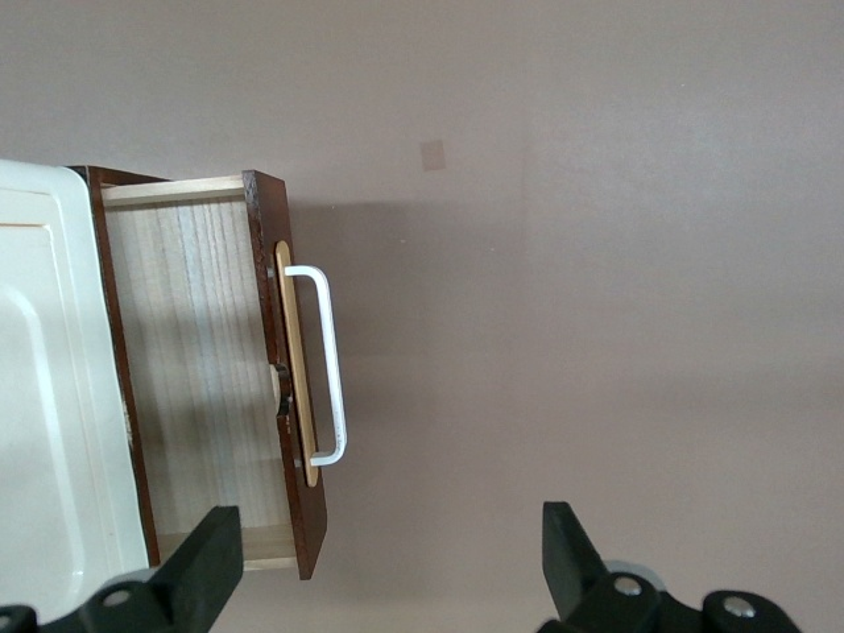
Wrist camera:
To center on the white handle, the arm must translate left.
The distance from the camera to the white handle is 436 mm.
